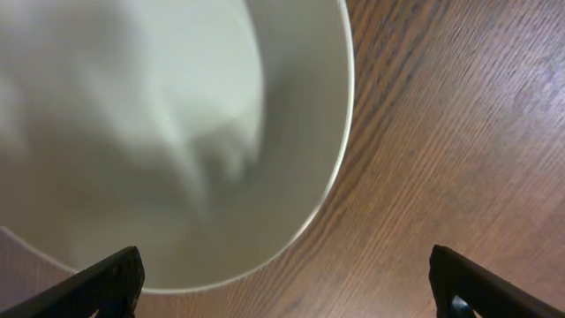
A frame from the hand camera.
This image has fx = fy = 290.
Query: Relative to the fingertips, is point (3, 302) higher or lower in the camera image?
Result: lower
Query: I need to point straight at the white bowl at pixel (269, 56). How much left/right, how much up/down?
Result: left by 0.6 centimeters, up by 5.8 centimeters
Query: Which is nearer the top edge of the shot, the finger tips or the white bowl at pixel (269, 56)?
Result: the white bowl at pixel (269, 56)
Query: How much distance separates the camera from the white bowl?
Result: 14.3 centimeters
